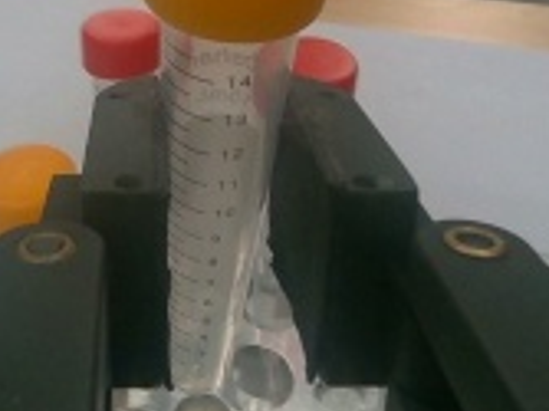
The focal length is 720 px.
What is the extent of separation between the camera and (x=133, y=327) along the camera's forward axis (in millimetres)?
77

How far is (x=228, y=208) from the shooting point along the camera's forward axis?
9.2cm

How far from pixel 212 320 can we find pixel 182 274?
0.48 inches

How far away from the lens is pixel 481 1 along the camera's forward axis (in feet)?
1.712

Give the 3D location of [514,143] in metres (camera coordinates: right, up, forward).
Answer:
(0.116, 0.032, 0.370)

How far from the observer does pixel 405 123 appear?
1.233 ft

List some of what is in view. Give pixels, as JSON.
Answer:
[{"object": "clear graduated tube", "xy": [215, 228]}]

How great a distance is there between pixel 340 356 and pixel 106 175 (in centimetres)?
3.3

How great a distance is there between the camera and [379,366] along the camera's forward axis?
8.5 centimetres

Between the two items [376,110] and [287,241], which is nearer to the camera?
[287,241]

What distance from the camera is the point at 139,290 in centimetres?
7.6

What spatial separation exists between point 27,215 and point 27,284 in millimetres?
77

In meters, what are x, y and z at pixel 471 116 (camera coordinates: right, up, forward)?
(0.099, 0.046, 0.383)

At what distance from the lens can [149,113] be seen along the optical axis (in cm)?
8.5

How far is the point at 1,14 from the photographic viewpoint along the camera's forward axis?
436 mm

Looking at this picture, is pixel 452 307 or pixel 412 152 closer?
pixel 452 307

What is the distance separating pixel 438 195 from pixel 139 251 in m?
0.278

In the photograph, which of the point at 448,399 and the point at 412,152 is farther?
the point at 412,152
